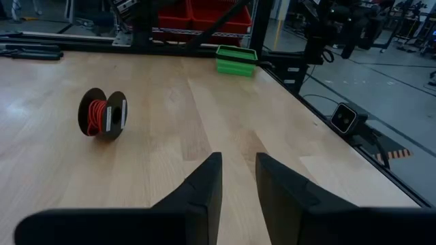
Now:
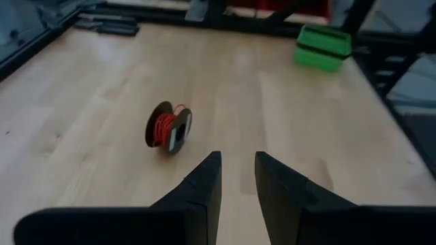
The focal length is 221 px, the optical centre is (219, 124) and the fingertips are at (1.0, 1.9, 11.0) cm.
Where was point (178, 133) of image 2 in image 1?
[114, 115]
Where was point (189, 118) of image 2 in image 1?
[124, 104]
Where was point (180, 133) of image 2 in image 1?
[117, 117]
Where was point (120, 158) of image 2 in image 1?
[48, 152]
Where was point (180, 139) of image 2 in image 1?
[117, 122]
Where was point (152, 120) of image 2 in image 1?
[85, 105]
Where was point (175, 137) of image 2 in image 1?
[111, 118]
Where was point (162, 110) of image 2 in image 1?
[93, 97]
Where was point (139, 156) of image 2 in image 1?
[71, 148]
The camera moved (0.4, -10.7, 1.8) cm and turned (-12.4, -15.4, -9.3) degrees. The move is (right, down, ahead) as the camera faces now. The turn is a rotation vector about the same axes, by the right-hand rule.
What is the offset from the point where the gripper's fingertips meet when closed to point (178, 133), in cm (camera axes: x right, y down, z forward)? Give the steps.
Same point in image 1: (114, 115)
Lens distortion: small
Corrected for the turn = (114, 115) rotated by (12.4, 15.4, 9.3) degrees = (184, 57)
Shift in y = 57 - 133 = -76 px
Pixels from centre = 57 - 124 = -67 px
Depth = (focal length * move down - pixels from centre * move ahead) / shift = (221 * (-10.7) - (-67) * 1.8) / (-76) = (-2364.7 - (-120.6)) / (-76) = -2244.1 / (-76) = 29.5 cm
Right of the camera = (x - centre x) * depth / focal length = (178 - 219) * 29.5 / 221 = -5.5 cm
Down from the camera = (y - centre y) * depth / focal length = (133 - 124) * 29.5 / 221 = 1.2 cm
From the fingertips = (right, down, depth) - fingertips = (-5.5, 1.2, 29.5) - (1.0, 1.9, 11.0) = (-6.5, -0.7, 18.5) cm
Between the fingers? no
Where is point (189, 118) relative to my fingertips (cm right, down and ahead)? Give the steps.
Same point in image 1: (124, 104)
Lens distortion: small
Corrected for the turn = (124, 104) rotated by (12.4, 15.4, 9.3) degrees = (194, 47)
Shift in y = 47 - 118 = -71 px
Pixels from centre = 47 - 124 = -77 px
Depth = (focal length * move down - pixels from centre * move ahead) / shift = (221 * (-10.7) - (-77) * 1.8) / (-71) = (-2364.7 - (-138.6)) / (-71) = -2226.1 / (-71) = 31.4 cm
Right of the camera = (x - centre x) * depth / focal length = (189 - 219) * 31.4 / 221 = -4.3 cm
Down from the camera = (y - centre y) * depth / focal length = (118 - 124) * 31.4 / 221 = -0.9 cm
From the fingertips = (right, down, depth) - fingertips = (-4.3, -0.9, 31.4) - (1.0, 1.9, 11.0) = (-5.3, -2.8, 20.4) cm
Between the fingers? no
